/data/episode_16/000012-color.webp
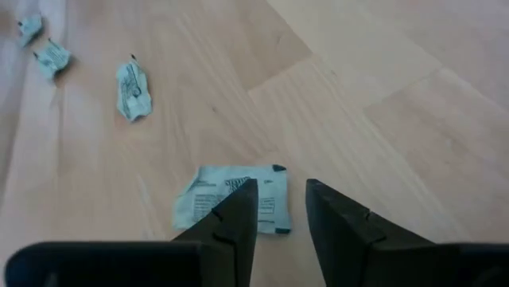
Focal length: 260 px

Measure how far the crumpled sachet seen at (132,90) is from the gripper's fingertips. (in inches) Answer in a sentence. The distance from the fingertips to the crumpled sachet seen at (132,90) is 5.6 in.
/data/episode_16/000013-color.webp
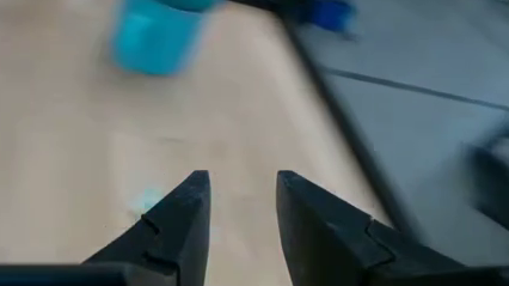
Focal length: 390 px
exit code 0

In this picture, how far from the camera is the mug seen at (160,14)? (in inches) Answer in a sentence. The camera is separated from the mug seen at (160,14) by 14.8 in.
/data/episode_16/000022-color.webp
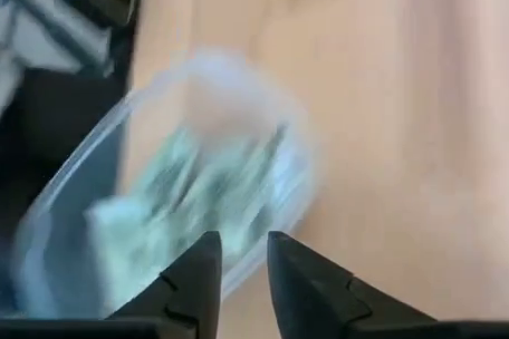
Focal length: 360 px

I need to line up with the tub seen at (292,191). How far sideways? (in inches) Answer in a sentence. The lateral move that lines the hand up with the tub seen at (292,191) is 1.1 in right.
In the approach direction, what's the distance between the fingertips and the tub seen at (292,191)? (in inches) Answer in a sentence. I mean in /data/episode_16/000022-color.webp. The axial distance from the jaws to the tub seen at (292,191) is 2.1 in.
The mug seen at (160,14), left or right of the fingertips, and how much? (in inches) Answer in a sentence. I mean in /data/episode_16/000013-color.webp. Taken left-right from the claw, the mug seen at (160,14) is located 2.1 in left.
